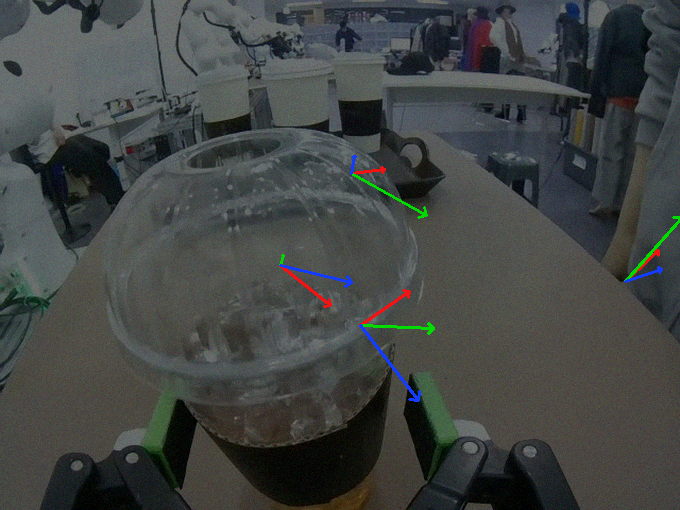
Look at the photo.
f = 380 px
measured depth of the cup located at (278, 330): 0.073 m.
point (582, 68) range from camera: 2.960 m.
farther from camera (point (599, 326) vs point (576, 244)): Point (576, 244).
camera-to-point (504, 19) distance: 3.922 m.
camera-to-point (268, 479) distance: 0.114 m.
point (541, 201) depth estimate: 2.471 m.
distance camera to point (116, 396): 0.241 m.
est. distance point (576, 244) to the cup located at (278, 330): 0.404 m.
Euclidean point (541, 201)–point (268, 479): 2.825 m.
